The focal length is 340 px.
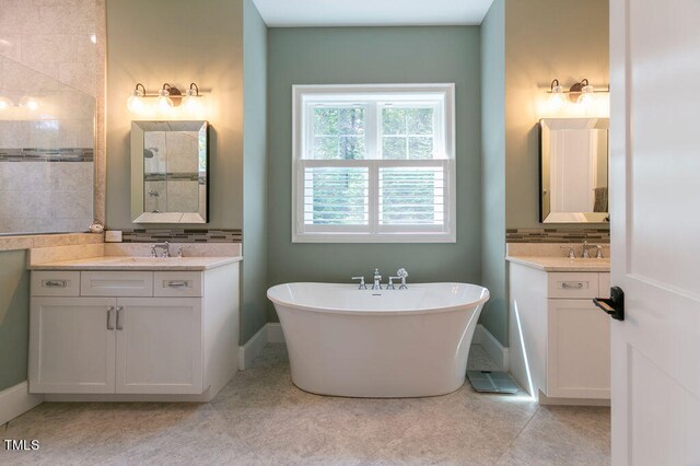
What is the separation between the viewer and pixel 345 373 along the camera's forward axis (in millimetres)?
2203

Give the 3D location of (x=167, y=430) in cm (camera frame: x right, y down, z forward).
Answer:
(-100, 109, 187)

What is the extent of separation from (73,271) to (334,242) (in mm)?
1902

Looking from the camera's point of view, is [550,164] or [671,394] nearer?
[671,394]

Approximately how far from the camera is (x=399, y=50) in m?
3.16

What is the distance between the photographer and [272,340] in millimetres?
3189

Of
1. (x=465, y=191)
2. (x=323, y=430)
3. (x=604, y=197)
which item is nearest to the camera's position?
(x=323, y=430)

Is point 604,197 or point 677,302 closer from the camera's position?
point 677,302

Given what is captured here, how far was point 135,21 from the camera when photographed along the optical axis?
8.73ft

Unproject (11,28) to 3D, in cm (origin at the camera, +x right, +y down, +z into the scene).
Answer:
(-268, -161, 269)

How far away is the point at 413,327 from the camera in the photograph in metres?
2.13

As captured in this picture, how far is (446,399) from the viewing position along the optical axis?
2188 millimetres

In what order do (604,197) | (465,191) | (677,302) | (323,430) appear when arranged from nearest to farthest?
(677,302) < (323,430) < (604,197) < (465,191)

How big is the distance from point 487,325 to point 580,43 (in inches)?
93.1

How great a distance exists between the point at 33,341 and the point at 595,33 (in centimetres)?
436

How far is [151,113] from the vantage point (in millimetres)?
2666

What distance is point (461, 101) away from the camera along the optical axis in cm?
315

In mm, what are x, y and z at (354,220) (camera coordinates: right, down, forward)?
(46, -118, 3197)

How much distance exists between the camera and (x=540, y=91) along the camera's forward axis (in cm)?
260

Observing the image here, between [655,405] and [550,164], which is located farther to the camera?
[550,164]

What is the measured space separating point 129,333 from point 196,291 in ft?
1.54

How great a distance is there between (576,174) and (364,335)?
6.56 feet

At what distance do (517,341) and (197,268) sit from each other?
224 centimetres
